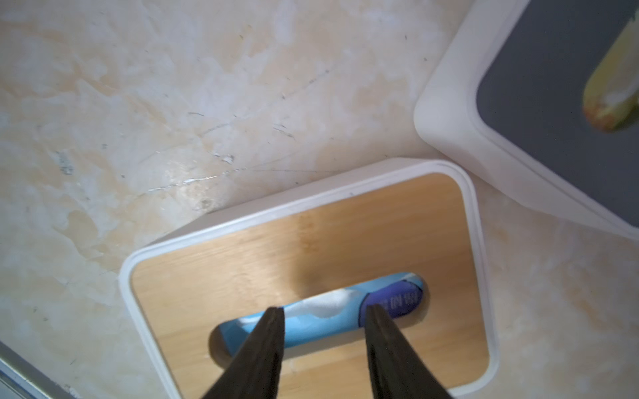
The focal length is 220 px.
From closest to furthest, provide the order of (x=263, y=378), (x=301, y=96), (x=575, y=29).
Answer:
(x=263, y=378)
(x=575, y=29)
(x=301, y=96)

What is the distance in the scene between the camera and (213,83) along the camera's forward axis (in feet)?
0.503

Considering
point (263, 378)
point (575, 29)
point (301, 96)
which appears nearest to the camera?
point (263, 378)

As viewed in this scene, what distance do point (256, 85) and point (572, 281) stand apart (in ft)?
0.912

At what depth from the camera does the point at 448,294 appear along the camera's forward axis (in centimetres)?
11.5

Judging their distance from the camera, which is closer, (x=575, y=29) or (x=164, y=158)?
(x=575, y=29)

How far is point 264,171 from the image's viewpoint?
163mm

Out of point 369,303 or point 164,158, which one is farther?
point 164,158

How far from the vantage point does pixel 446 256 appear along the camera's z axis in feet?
0.364

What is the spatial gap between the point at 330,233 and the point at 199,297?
0.075 metres

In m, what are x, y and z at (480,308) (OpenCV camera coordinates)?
(0.082, 0.054, 0.115)

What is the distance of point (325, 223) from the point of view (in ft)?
0.357

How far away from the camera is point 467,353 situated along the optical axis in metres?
0.120

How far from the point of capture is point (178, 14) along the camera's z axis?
0.480 feet

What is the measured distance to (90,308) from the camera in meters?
0.183

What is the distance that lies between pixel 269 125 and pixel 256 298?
0.105m

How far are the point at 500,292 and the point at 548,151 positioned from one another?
12.4 centimetres

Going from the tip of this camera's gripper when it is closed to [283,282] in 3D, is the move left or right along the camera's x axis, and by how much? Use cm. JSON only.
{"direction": "left", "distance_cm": 2.0}

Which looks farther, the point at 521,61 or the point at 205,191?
the point at 205,191

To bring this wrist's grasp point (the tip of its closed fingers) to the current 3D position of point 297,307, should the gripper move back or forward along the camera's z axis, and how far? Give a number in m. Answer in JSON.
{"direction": "forward", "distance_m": 0.024}

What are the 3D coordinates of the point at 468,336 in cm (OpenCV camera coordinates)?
(7.8, 6.9, 11.8)

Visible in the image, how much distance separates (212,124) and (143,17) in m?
0.075

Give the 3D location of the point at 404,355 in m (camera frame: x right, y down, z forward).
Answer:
(0.025, 0.044, 0.067)

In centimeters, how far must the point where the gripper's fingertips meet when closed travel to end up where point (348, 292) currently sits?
2.7

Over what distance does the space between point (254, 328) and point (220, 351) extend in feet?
0.226

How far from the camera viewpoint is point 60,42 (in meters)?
0.150

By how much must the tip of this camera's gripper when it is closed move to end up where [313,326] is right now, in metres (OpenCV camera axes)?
(-0.005, 0.015, 0.026)
